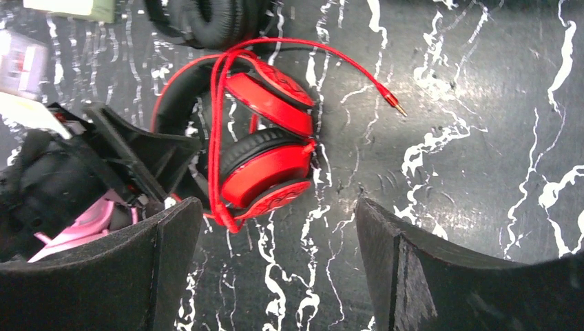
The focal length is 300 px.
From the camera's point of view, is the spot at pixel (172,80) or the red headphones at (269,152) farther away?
The spot at pixel (172,80)

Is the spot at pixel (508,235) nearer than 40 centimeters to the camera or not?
Yes

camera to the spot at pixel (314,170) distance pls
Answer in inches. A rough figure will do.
12 inches

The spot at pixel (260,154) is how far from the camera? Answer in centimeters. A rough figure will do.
24 centimeters

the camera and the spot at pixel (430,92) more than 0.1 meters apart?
Yes

